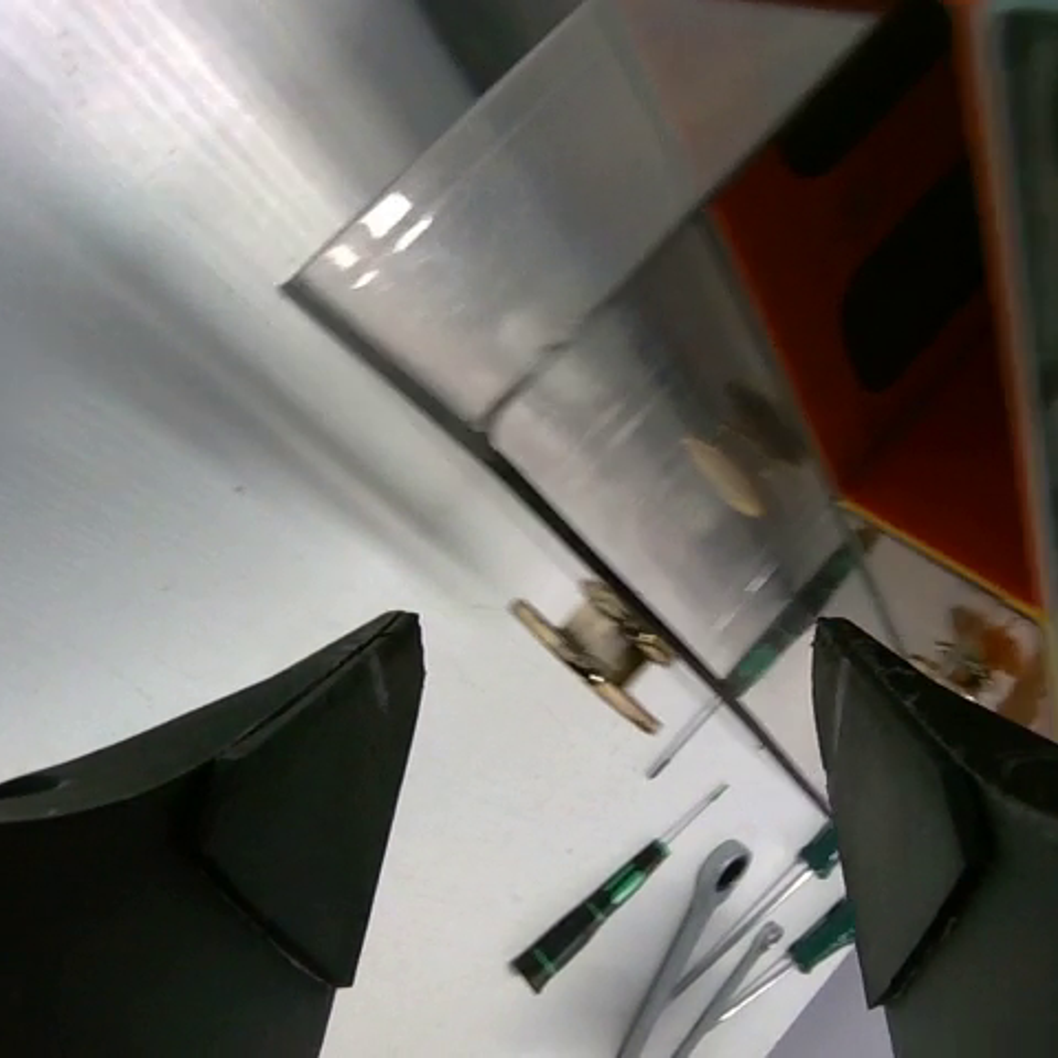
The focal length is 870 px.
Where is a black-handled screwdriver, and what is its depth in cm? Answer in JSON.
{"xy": [552, 953], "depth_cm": 44.0}
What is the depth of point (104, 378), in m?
0.198
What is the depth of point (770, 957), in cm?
68.8
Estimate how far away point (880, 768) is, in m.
0.106
